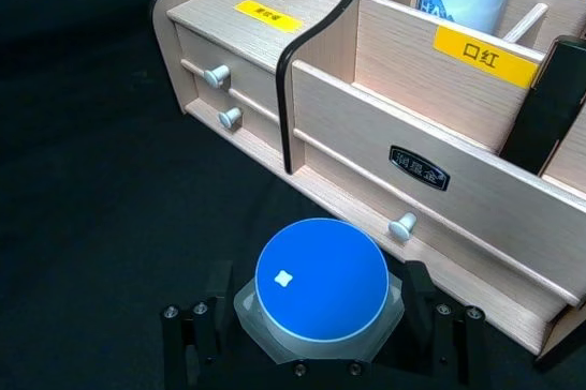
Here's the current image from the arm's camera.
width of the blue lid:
5.2 centimeters.
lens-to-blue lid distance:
16.8 centimeters.
